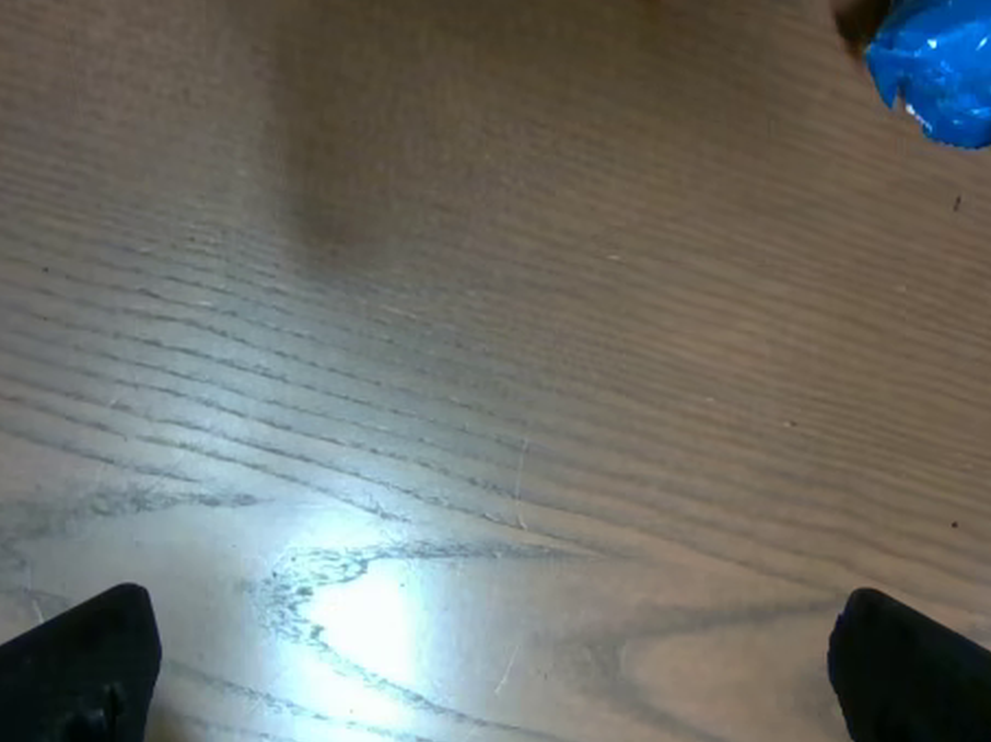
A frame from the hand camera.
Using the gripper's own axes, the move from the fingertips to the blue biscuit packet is 13 cm to the right, 7 cm up and 13 cm forward.
